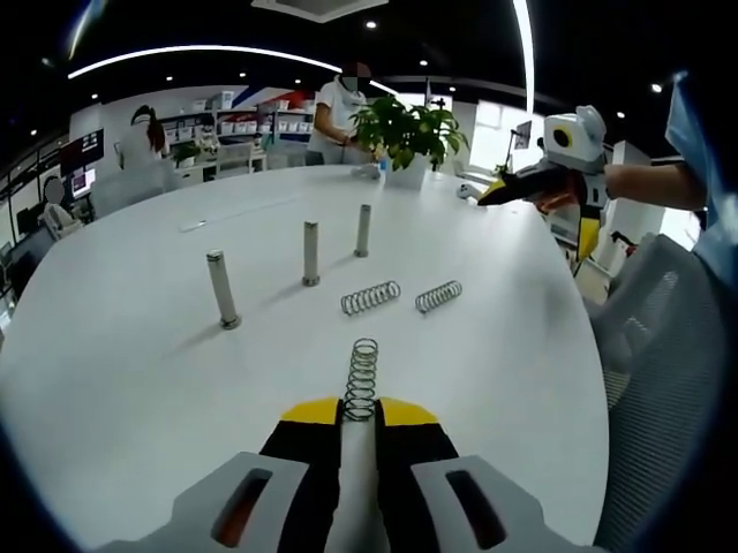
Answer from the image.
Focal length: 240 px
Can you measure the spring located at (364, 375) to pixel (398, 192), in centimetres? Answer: Roughly 63.6 cm.
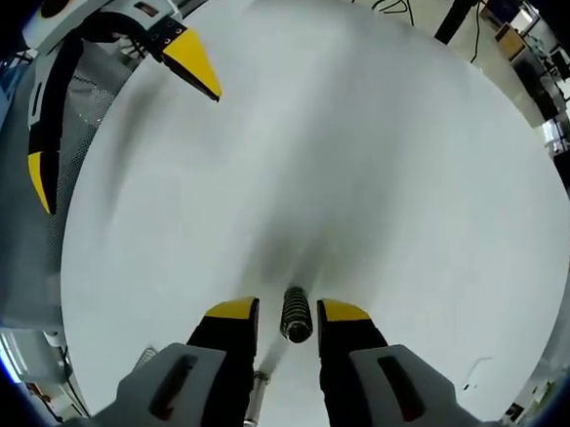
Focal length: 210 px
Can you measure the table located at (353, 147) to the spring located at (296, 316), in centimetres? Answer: Roughly 12.5 cm.
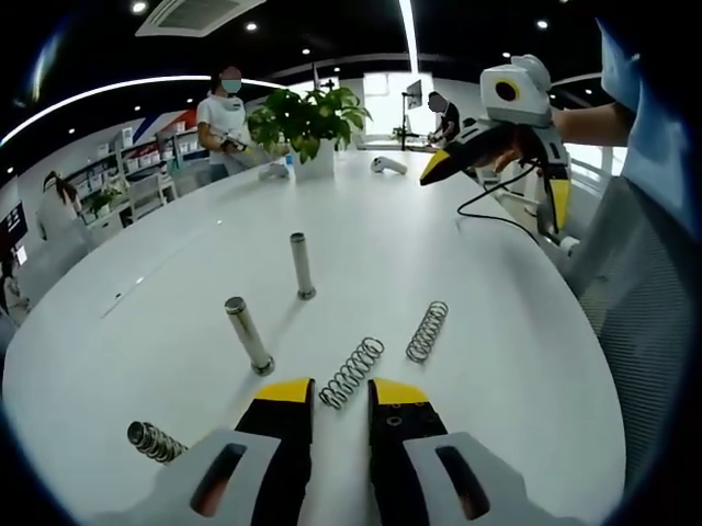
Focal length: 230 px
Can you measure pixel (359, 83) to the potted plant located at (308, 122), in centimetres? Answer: Roughly 548.7 cm.
